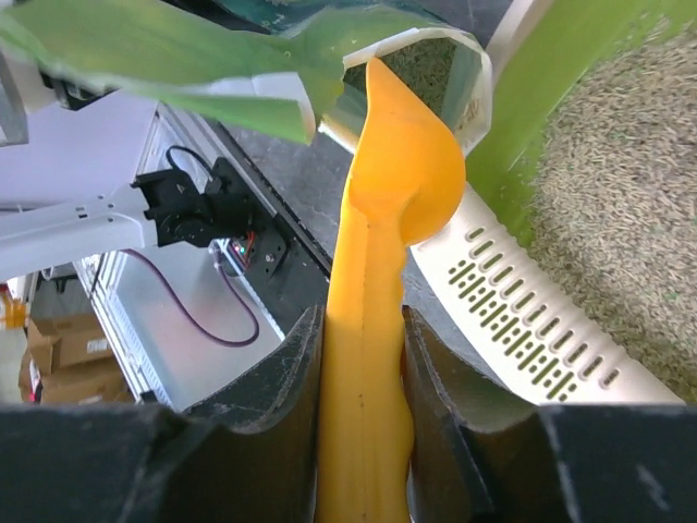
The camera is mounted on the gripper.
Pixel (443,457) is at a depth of 6 cm.
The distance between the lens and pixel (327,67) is 22 cm.
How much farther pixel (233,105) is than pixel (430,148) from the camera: 3 cm.
